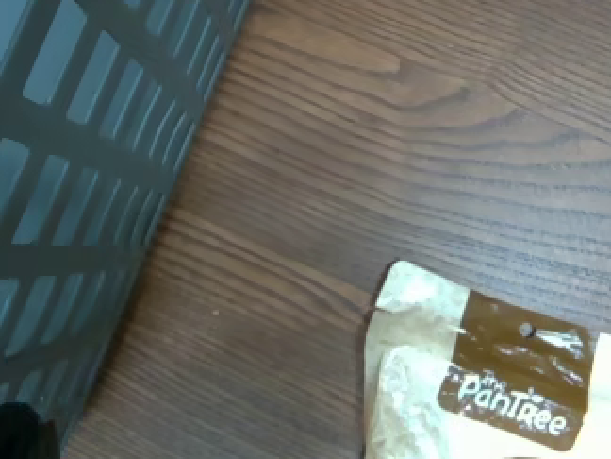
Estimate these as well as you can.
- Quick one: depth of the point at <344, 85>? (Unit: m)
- 0.332 m
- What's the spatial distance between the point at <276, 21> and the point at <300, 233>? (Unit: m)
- 0.118 m
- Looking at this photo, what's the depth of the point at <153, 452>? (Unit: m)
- 0.331 m
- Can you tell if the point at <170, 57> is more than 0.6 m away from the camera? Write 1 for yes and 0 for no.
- 0
